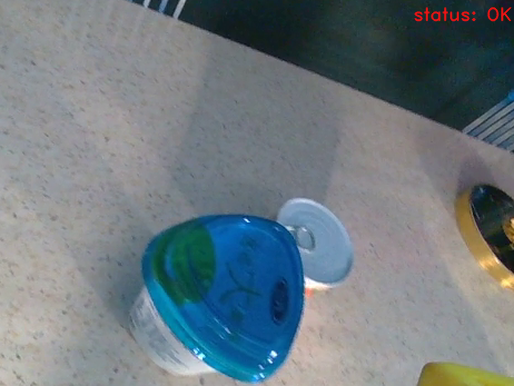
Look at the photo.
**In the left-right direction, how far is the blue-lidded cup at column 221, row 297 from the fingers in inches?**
Right 0.5 inches

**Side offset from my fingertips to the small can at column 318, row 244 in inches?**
Right 3.7 inches

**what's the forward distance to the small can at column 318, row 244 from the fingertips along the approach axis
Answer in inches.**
About 9.2 inches

